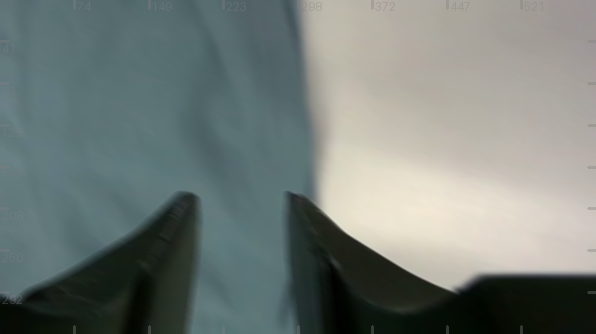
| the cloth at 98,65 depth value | 0.28 m. |
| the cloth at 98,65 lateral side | Left. |
